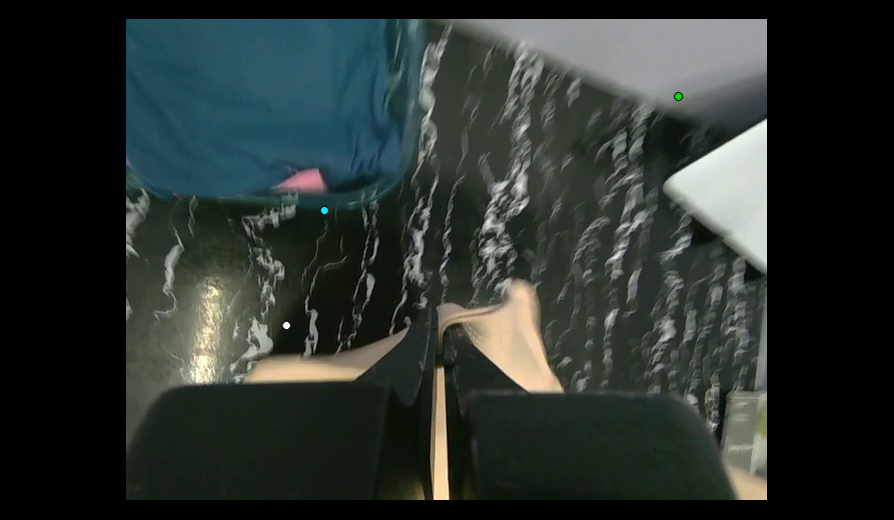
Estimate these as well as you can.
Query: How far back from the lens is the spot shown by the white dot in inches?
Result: 16.7
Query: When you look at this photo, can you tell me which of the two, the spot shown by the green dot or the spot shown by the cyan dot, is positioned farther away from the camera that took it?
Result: spot shown by the green dot
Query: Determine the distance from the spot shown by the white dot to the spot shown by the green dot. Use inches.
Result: 24.9
